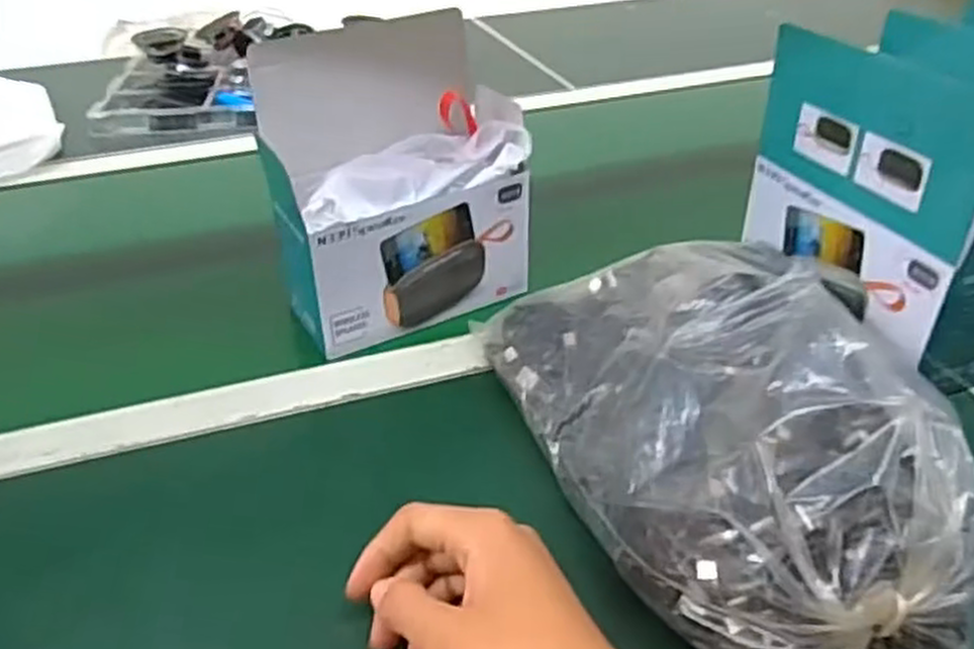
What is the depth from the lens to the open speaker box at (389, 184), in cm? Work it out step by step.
Edge pixels: (364, 20), (428, 326)
Actual span parallel to the image plane ≈ 22.4 cm
Span in the image = √((428 − 364)² + (326 − 20)²) = 313 px
Focal length ≈ 810 px
Depth = focal length × actual span / span in the image = 810 × 22.4 / 313 = 58.0 cm
